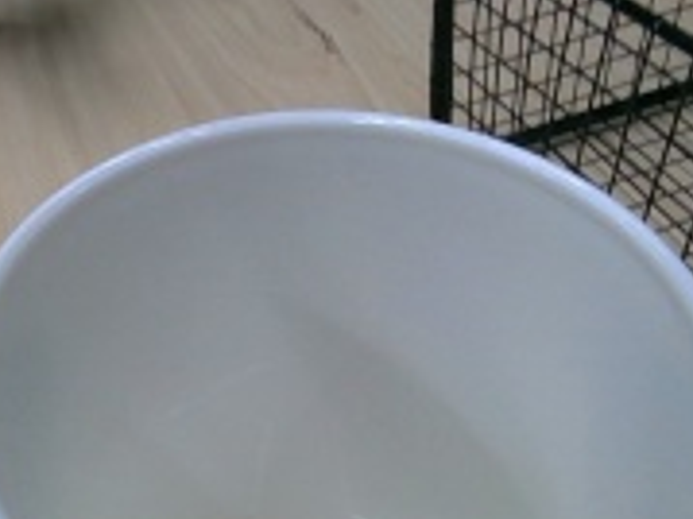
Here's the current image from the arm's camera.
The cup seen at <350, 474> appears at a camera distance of 12.5 centimetres.
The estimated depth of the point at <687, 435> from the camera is 7.9 centimetres.
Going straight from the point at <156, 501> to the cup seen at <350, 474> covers 3.0 centimetres.
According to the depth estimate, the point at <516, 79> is 36.3 centimetres from the camera.
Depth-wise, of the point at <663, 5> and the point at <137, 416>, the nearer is the point at <137, 416>.
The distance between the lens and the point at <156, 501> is 10.9 centimetres.
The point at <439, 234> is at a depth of 9.9 centimetres.
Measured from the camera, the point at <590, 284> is 9.1 centimetres away.
